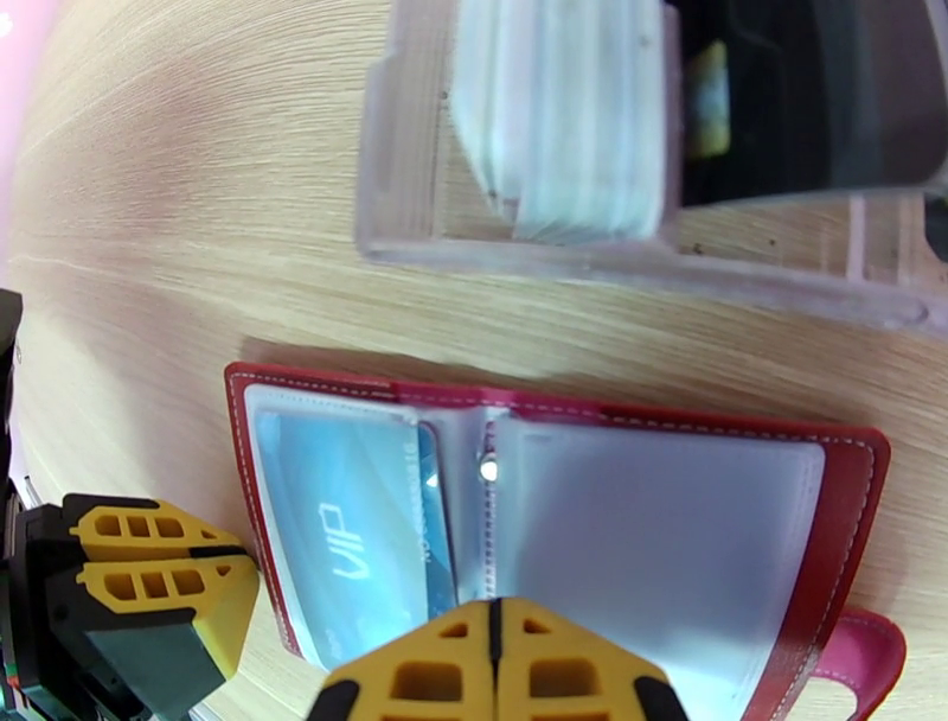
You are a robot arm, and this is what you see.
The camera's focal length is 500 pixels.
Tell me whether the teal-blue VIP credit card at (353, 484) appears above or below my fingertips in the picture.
In the picture, the teal-blue VIP credit card at (353, 484) is above the fingertips.
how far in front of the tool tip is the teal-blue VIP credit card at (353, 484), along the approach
The fingertips would come level with the teal-blue VIP credit card at (353, 484) after a forward move of 2.4 cm.
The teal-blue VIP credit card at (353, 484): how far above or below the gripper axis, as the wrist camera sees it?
The TCP, moving up or down in the tool frame to center on the teal-blue VIP credit card at (353, 484), needs to go 1.5 cm up.
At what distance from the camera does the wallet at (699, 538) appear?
The wallet at (699, 538) sits 8.1 cm from the camera.
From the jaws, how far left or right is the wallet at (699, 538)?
The arm's lateral step to align the jaws with the wallet at (699, 538) is 3.6 cm right.
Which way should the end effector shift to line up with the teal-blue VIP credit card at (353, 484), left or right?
The lateral correction needed for the teal-blue VIP credit card at (353, 484) is to the left.
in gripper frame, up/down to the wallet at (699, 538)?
From the hand camera's perspective, the wallet at (699, 538) is offset from the gripper centerline by 2.1 cm up.
